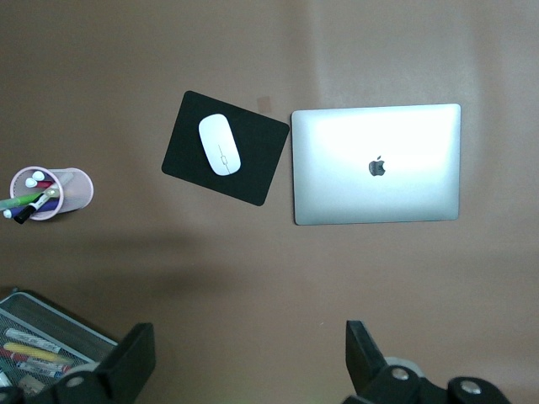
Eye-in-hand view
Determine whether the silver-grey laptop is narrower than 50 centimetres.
yes
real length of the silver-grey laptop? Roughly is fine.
around 30 centimetres
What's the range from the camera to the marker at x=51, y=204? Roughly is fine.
around 55 centimetres
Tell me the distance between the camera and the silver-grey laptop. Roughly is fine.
around 60 centimetres
